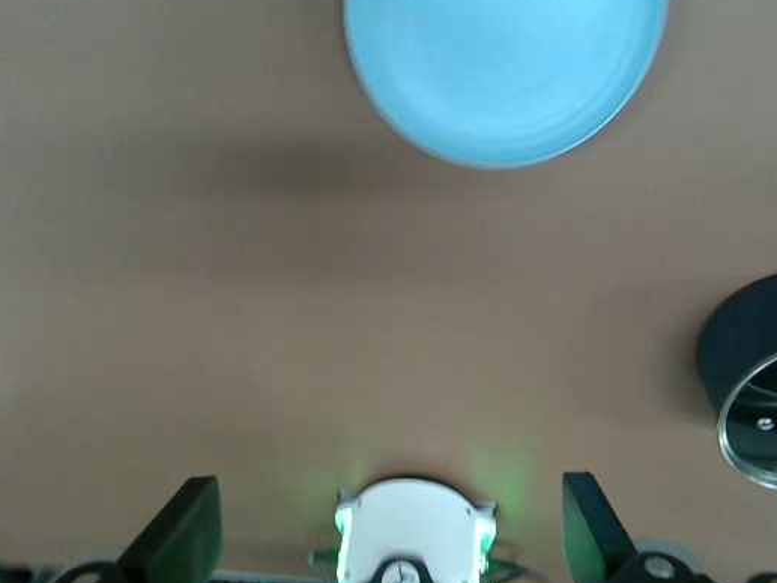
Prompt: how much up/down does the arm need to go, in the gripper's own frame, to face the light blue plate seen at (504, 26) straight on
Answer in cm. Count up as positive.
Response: 20

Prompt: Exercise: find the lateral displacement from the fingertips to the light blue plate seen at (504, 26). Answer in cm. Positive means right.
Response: 6

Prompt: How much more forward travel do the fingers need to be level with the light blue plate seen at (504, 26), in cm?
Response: 25

